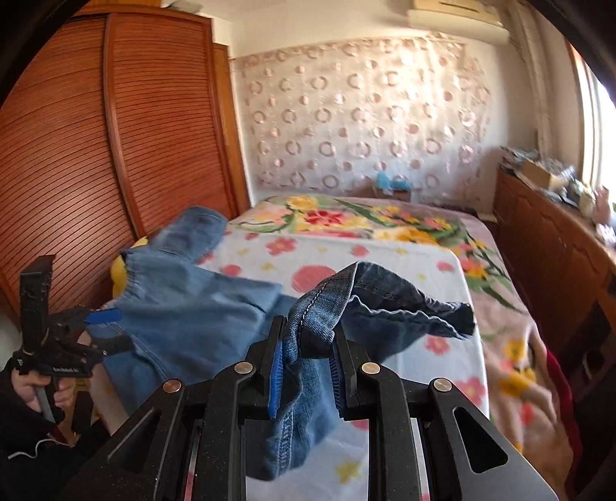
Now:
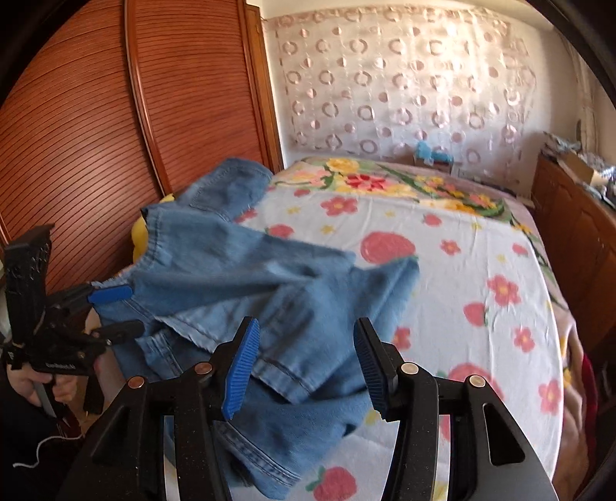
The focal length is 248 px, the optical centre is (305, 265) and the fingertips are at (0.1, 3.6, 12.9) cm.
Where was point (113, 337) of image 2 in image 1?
[107, 348]
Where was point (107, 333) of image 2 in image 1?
[102, 345]
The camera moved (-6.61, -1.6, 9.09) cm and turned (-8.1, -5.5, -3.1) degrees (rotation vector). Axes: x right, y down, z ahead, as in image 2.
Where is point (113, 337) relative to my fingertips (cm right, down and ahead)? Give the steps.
In image 1: (107, 348)
Lens distortion: too large to triangulate
Depth by eye ~ 17.5 cm
Right of the camera ~ -18.4 cm
Down from the camera ~ 6.9 cm
From the fingertips = (right, down, depth) - fingertips = (-18.4, 6.9, 17.5) - (0.1, 3.6, 12.9) = (-18.5, 3.3, 4.6) cm
Between the fingers? no
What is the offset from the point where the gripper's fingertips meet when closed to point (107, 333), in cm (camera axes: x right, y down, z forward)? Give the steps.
In image 1: (102, 345)
Lens distortion: too large to triangulate
Depth by eye ~ 17.3 cm
Right of the camera ~ -18.9 cm
Down from the camera ~ 6.5 cm
From the fingertips = (right, down, depth) - fingertips = (-18.9, 6.5, 17.3) - (0.1, 3.6, 12.9) = (-19.0, 2.9, 4.4) cm
Between the fingers? no
